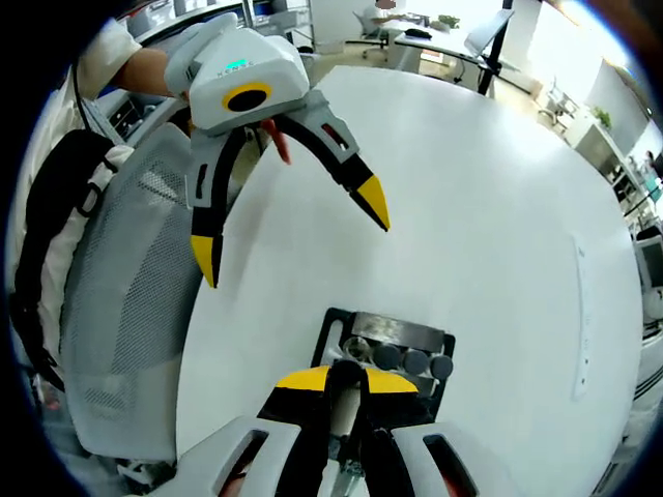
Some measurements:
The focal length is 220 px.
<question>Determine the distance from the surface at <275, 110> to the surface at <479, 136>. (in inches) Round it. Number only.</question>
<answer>16</answer>
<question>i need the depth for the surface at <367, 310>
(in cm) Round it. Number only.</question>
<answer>22</answer>
